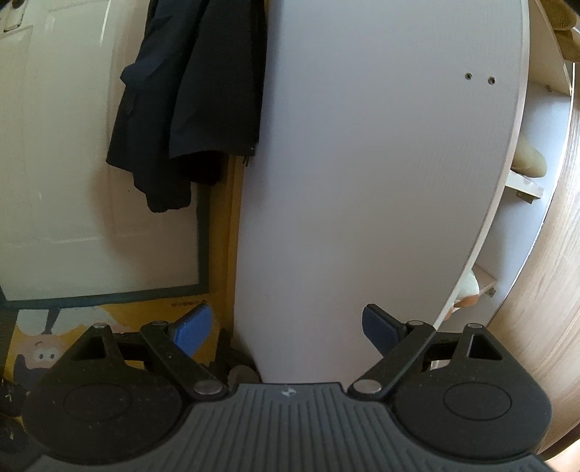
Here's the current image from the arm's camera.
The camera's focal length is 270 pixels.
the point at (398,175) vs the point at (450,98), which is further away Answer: the point at (398,175)
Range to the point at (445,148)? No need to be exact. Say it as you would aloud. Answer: sixteen centimetres
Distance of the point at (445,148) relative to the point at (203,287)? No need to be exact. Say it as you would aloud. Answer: ninety-two centimetres
